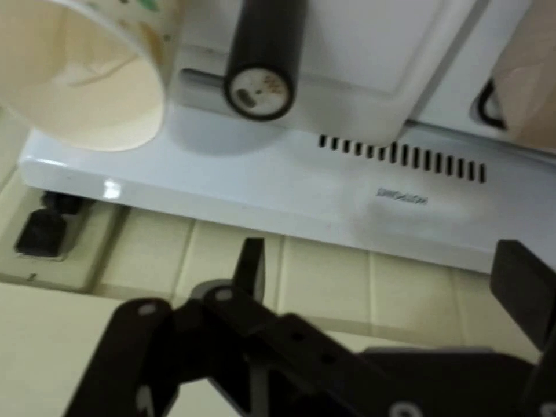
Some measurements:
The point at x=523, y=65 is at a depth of 26.5 centimeters.
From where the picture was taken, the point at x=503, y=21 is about 30.6 centimeters away.
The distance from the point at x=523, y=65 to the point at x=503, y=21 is 6.1 centimeters.
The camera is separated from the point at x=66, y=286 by 32.3 centimeters.
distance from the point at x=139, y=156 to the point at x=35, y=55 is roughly 11.3 centimeters
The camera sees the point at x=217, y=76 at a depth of 32.4 centimeters.
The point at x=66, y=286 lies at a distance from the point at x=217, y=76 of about 19.3 centimeters.
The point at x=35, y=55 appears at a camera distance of 23.4 centimeters.
